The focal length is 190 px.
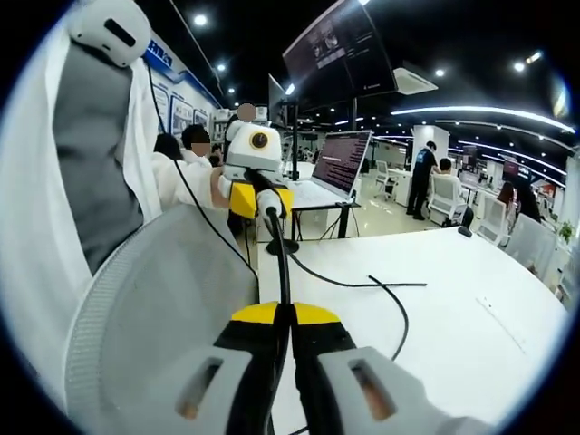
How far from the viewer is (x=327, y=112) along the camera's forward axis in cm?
424.3

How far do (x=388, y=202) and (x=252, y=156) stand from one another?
14.443 feet

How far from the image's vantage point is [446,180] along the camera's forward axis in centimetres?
184.9

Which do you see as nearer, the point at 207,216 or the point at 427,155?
the point at 207,216

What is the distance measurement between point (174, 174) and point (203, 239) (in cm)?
13.2

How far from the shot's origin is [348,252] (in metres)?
0.59

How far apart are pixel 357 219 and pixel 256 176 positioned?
9.654ft

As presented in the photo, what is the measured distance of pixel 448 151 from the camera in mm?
4013

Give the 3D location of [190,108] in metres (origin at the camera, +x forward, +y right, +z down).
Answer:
(2.607, -1.736, -1.949)

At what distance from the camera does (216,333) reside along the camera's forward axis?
235 millimetres

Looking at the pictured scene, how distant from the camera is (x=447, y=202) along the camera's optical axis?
193.6 centimetres

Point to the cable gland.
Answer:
(269, 204)

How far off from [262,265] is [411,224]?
123.05 inches

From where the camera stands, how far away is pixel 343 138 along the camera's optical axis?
695 millimetres

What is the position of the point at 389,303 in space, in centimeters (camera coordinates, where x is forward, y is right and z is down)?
(37.2, 23.2, 19.5)

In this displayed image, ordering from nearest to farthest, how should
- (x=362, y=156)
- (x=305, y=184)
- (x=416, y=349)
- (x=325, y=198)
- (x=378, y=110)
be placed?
1. (x=416, y=349)
2. (x=362, y=156)
3. (x=325, y=198)
4. (x=305, y=184)
5. (x=378, y=110)

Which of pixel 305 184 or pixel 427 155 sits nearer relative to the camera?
pixel 305 184

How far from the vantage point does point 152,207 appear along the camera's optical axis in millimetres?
240
